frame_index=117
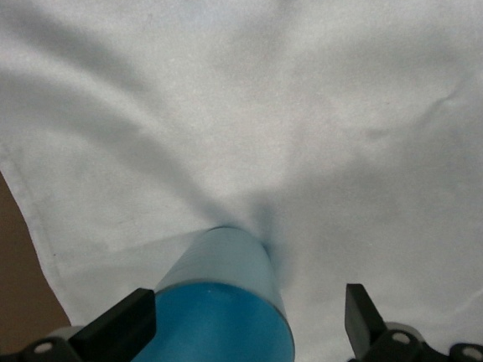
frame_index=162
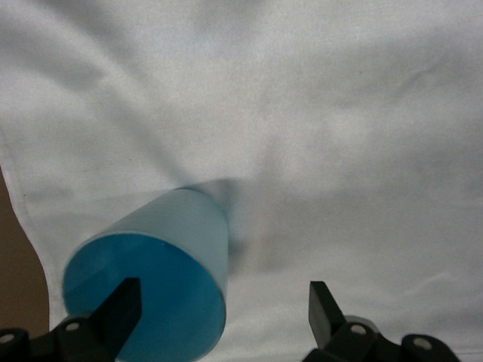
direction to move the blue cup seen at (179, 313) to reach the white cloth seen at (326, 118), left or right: right
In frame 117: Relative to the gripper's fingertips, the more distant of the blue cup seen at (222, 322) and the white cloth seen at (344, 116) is the white cloth.
